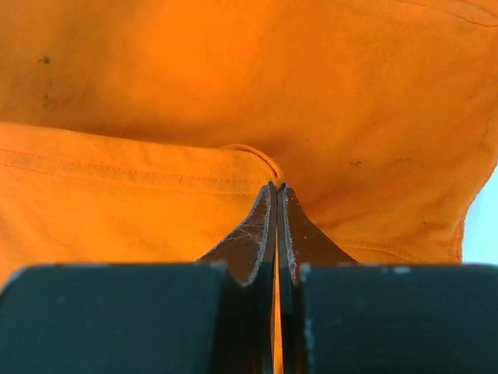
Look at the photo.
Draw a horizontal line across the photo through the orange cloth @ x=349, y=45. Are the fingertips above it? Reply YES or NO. NO
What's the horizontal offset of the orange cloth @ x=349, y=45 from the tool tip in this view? right by 3 cm
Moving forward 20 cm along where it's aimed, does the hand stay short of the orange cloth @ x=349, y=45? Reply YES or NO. NO
